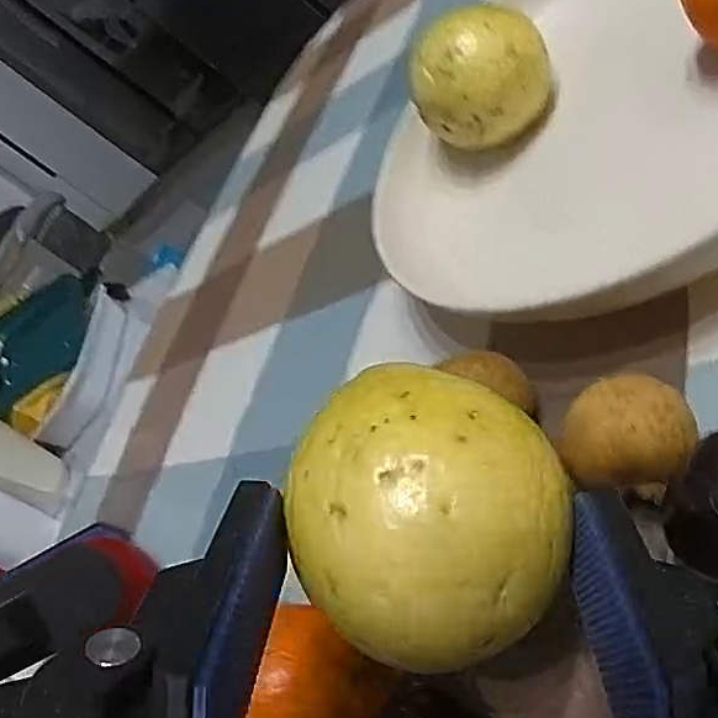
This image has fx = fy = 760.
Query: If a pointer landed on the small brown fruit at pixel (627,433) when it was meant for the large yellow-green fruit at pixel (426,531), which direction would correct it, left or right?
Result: Left
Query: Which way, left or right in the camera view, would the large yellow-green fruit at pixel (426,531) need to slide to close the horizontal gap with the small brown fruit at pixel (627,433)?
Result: Right
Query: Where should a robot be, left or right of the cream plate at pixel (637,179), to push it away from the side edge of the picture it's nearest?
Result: Right
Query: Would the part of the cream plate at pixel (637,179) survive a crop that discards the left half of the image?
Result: Yes
